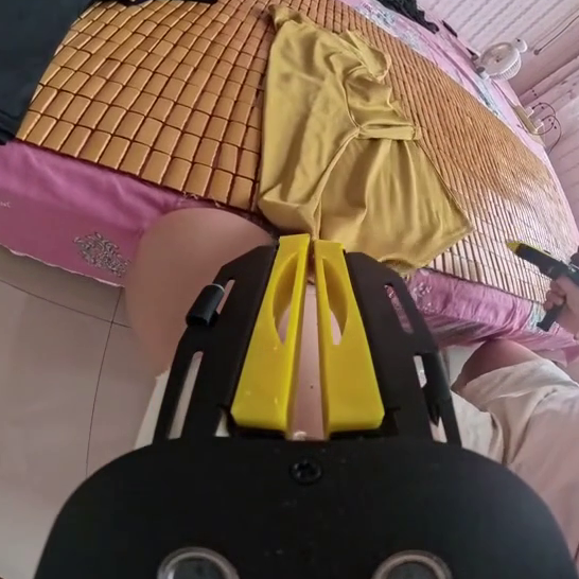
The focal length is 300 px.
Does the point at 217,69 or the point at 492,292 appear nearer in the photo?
the point at 217,69

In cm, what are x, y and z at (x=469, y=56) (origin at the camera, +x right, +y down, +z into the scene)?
(118.2, -150.0, 133.8)

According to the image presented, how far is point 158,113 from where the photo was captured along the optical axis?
1.151 feet

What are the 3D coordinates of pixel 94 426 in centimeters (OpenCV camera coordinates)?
(-54.8, 40.4, 71.6)

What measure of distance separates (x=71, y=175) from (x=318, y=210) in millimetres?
340

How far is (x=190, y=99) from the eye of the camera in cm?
37.7

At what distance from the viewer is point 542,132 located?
138.9cm

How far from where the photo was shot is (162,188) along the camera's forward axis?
33.8 centimetres

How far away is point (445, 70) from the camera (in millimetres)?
957

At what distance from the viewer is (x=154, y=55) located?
36.7 centimetres

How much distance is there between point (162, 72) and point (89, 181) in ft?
0.712

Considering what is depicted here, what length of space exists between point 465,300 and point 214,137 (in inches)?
21.72

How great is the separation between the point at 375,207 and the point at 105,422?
886mm

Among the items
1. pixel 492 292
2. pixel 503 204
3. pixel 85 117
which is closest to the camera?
pixel 85 117

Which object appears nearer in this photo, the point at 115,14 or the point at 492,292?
the point at 115,14

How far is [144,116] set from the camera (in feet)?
1.122

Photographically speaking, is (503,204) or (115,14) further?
(503,204)

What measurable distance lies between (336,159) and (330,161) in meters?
0.012

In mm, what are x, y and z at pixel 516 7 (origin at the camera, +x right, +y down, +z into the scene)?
(1810, -2178, 1203)

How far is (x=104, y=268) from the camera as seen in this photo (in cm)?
46.5

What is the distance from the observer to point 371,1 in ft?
2.977

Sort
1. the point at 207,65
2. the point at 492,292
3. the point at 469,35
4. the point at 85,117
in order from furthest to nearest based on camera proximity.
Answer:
the point at 469,35 → the point at 492,292 → the point at 207,65 → the point at 85,117

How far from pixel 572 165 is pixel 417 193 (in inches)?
100.16
